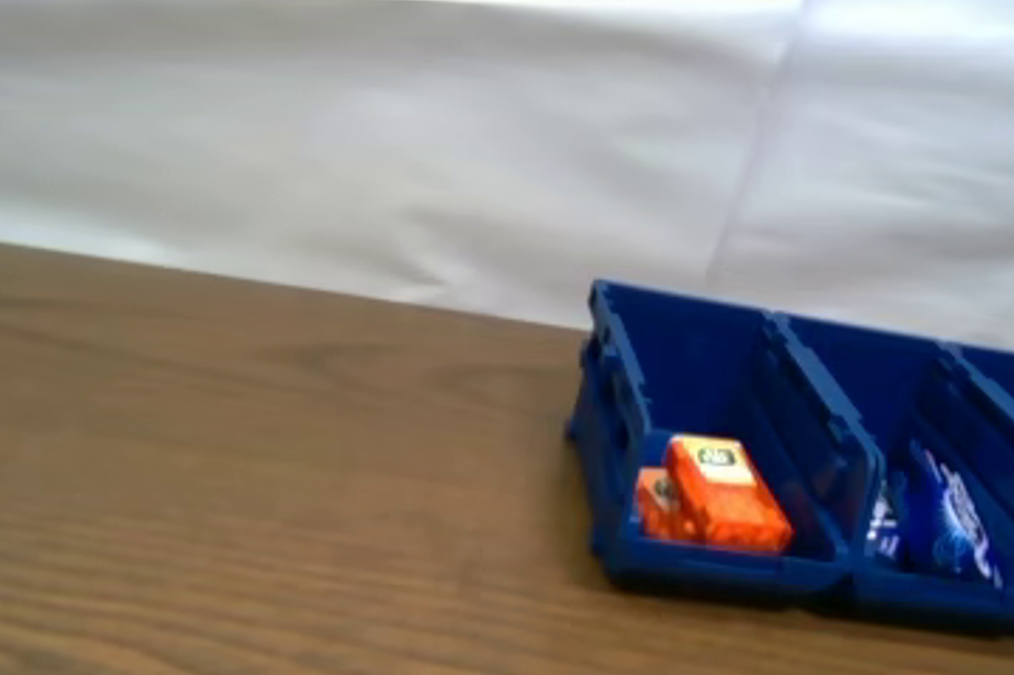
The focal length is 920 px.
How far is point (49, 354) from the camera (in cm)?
47.7
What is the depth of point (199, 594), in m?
0.350
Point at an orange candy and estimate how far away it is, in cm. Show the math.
Position in the image: (721, 492)
Endpoints: (685, 437), (755, 550)
Size in pixels = sqrt((755 - 685)**2 + (550 - 437)**2) = 133 px
Physical size ~ 6.0 cm
Distance = focal length * physical size / size in pixels = 920 * 6.0 / 133 = 41.5 cm
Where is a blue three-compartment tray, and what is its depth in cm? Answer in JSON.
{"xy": [684, 337], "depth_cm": 48.4}
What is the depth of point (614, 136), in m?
0.545
